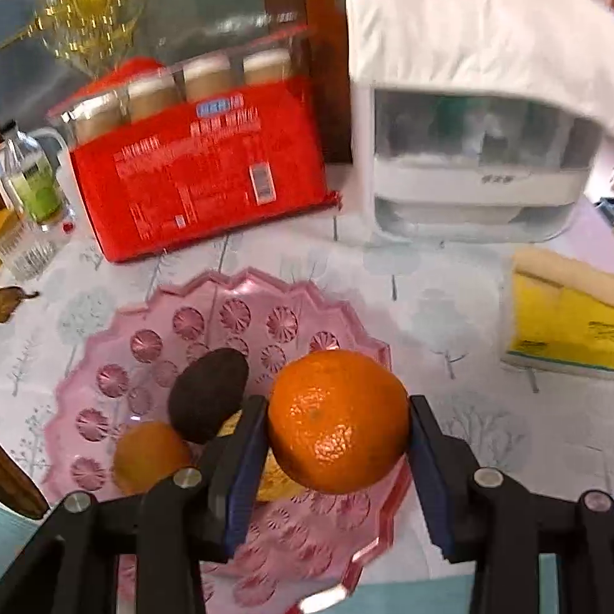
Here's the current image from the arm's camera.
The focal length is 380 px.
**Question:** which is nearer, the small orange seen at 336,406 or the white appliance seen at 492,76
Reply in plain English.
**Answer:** The small orange is nearer.

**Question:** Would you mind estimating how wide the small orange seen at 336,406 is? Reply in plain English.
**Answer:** It measures about 4.1 cm.

